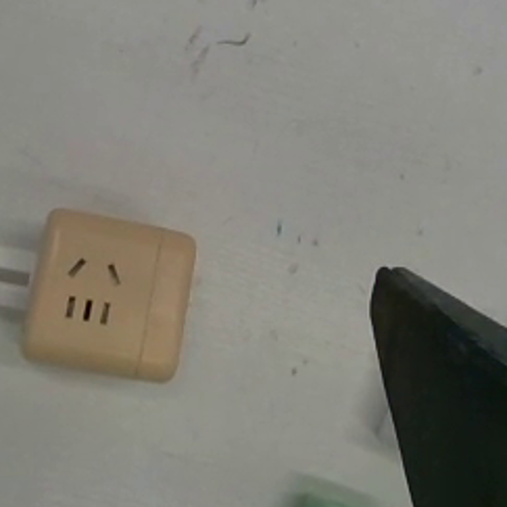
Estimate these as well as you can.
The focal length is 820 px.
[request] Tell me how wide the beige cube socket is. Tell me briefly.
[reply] The beige cube socket: about 5.7 cm.
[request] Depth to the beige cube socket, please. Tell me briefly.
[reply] Approximately 29.2 cm.
